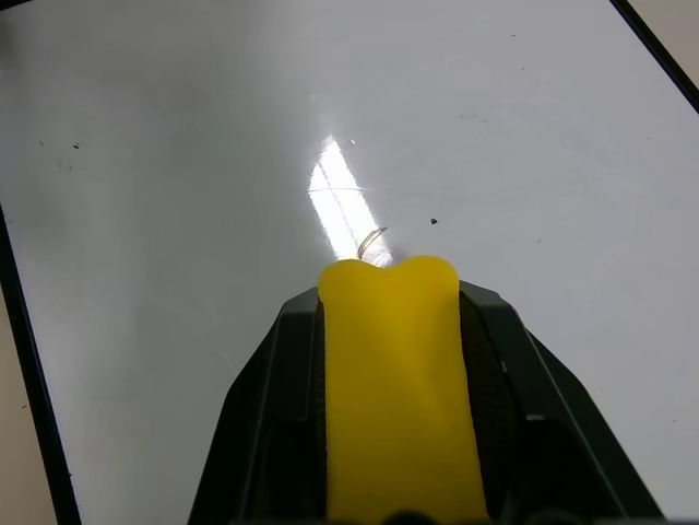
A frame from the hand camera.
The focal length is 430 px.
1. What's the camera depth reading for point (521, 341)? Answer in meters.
approx. 0.070 m
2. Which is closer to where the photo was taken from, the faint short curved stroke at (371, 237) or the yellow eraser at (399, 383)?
the yellow eraser
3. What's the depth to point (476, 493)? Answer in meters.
approx. 0.067 m
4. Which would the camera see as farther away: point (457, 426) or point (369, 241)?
point (369, 241)
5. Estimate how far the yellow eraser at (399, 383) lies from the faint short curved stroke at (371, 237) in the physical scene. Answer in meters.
approx. 0.058 m
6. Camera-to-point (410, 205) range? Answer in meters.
approx. 0.130 m
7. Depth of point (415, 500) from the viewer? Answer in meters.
approx. 0.067 m
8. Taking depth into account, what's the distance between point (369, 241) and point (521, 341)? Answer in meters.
approx. 0.063 m
